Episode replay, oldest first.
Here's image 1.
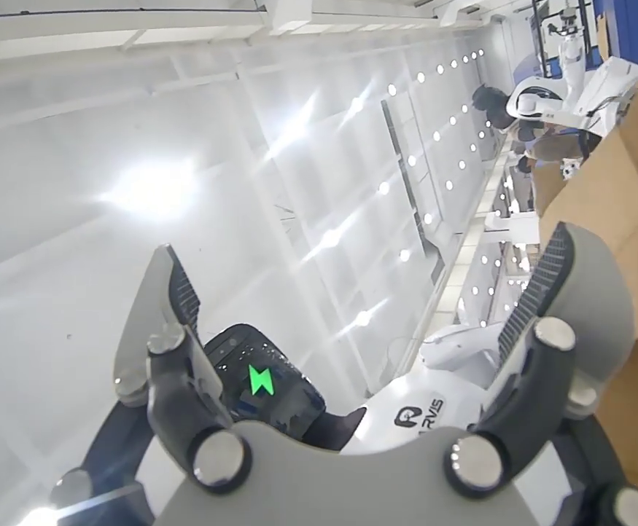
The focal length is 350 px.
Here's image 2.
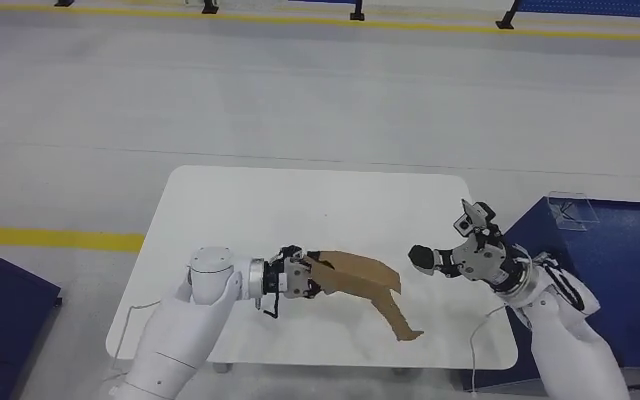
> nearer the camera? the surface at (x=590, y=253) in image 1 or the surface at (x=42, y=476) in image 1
The surface at (x=590, y=253) in image 1.
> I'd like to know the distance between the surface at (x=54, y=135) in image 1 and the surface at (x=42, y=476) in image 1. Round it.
3.1 metres.
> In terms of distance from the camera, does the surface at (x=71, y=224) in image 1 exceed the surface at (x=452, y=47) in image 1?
No.
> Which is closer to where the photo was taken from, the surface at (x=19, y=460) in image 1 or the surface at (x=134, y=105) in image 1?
The surface at (x=19, y=460) in image 1.
